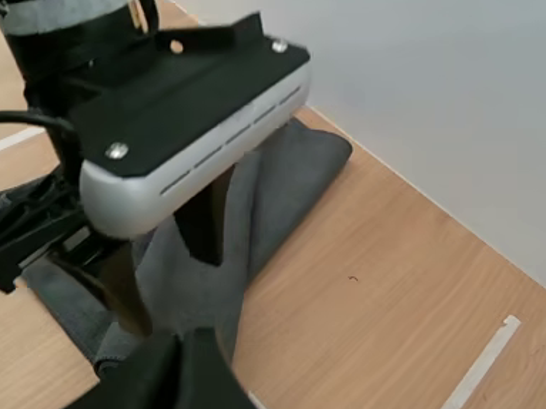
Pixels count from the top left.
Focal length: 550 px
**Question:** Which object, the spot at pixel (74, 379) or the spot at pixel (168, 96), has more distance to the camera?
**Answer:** spot at pixel (74, 379)

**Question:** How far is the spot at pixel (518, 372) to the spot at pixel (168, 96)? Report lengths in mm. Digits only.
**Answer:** 416

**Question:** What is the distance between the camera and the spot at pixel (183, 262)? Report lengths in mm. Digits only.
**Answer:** 448

